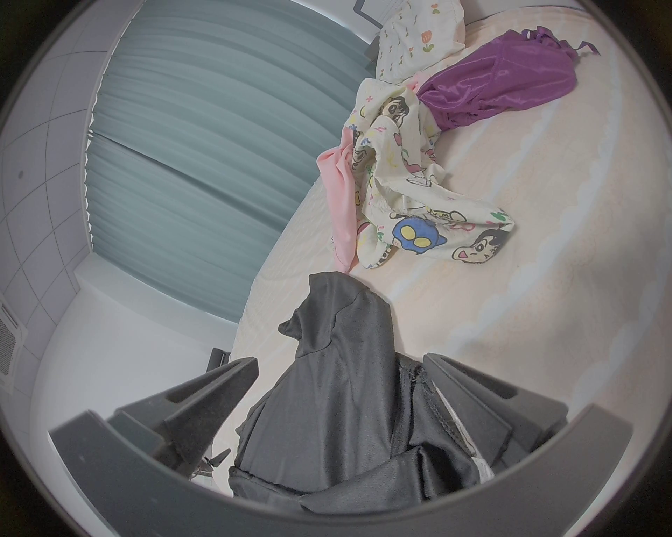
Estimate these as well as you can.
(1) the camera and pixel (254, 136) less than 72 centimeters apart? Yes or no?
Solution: No.
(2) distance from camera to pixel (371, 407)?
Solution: 12.4 centimeters.
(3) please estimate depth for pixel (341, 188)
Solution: 20.0 centimeters.
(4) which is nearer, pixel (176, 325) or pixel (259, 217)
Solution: Pixel (259, 217).
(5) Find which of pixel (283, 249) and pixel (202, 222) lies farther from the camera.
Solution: Pixel (202, 222).
